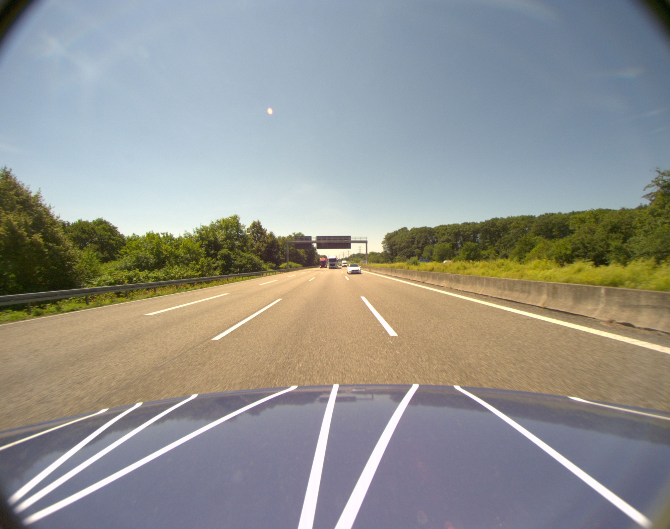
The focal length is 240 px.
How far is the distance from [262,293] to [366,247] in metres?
50.3

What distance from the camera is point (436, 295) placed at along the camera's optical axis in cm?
1121

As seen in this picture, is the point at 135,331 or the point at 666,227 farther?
the point at 666,227

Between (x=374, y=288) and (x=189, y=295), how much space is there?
1137 centimetres

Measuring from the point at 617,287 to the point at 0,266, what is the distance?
69.4 ft

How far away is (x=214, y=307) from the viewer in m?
9.89

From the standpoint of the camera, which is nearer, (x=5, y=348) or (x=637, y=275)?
(x=5, y=348)

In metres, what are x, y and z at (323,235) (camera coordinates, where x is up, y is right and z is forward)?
(8.41, -3.44, 63.46)

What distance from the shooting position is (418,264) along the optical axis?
23028 millimetres

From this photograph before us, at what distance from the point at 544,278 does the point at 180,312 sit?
13525 millimetres

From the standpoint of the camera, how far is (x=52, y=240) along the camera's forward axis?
12.5 meters

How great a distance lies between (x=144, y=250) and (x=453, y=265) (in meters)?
24.5

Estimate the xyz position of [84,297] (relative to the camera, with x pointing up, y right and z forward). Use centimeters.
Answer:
(-131, -1094, 1024)

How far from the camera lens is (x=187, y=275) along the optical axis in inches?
868

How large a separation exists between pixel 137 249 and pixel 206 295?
12946 millimetres

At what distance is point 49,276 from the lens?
12.1 metres

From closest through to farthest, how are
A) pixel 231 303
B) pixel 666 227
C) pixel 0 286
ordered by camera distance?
1. pixel 231 303
2. pixel 0 286
3. pixel 666 227

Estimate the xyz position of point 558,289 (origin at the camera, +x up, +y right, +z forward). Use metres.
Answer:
(-0.62, 6.27, 6.62)

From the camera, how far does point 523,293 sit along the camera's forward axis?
7.82 meters

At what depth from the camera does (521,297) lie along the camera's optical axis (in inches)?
310

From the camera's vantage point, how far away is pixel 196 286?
67.3 ft

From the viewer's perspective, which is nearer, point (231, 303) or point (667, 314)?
point (667, 314)

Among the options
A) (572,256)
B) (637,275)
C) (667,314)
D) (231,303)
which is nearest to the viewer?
(667,314)
